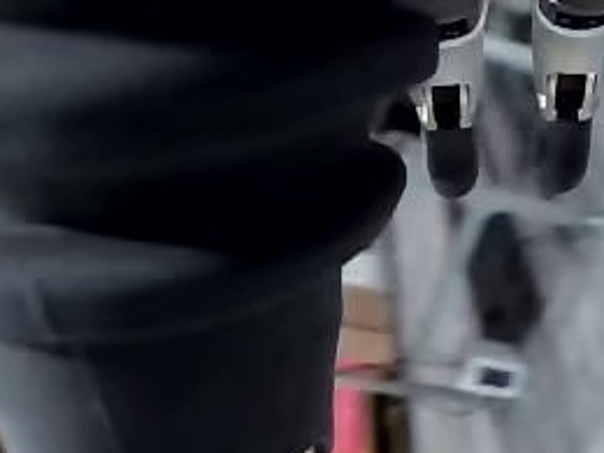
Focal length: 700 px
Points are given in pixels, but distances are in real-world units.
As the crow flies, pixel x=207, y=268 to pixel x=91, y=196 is 0.4 inches.
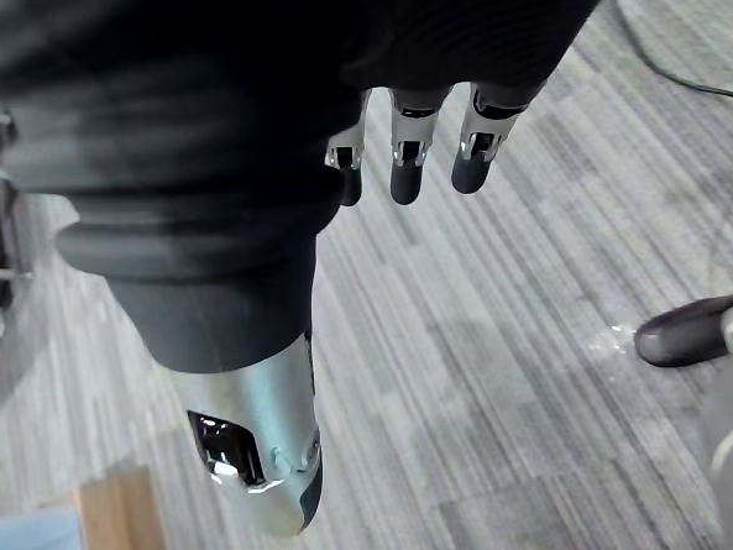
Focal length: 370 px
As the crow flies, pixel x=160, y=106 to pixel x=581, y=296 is 23.8 inches.
